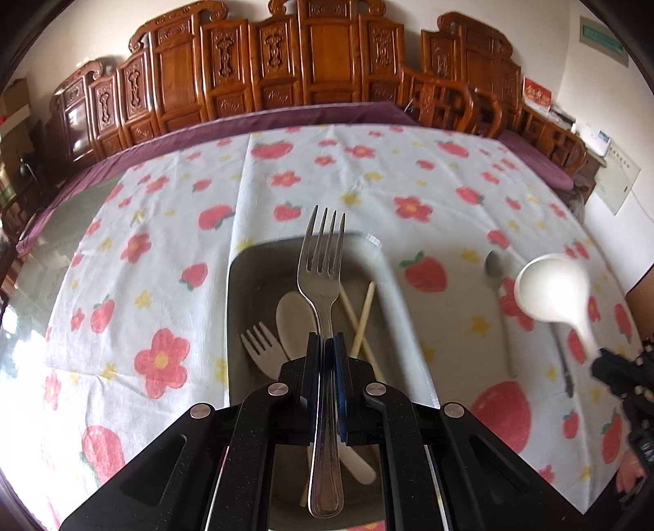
Question: i need the depth for the spot at (237, 356)
In cm, please.
Answer: 16.0

Question: Is the camera closer to the metal fork at (323, 278) than to the spot at (349, 105)?
Answer: Yes.

Question: How far away does the spot at (429, 268) sit from the point where this was shot in cm?
Answer: 25.6

